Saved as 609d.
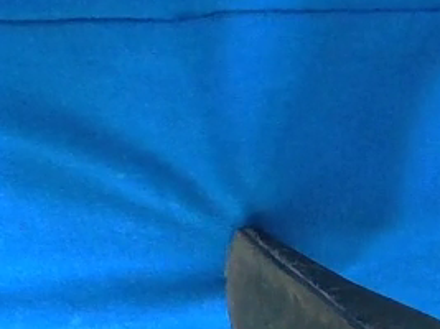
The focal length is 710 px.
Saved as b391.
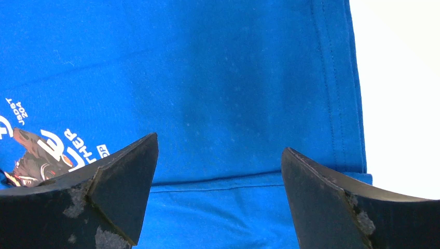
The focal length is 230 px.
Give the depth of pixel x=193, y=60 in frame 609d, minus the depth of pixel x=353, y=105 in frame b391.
-3.5 centimetres
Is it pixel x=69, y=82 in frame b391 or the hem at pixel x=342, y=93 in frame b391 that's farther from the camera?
pixel x=69, y=82 in frame b391
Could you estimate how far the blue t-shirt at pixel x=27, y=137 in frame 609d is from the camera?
approximately 13.6 centimetres
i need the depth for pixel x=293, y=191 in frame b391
approximately 12.4 centimetres
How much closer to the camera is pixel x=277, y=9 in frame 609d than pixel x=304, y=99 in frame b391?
4.5 centimetres
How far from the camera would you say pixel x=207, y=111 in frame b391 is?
approximately 18.4 centimetres
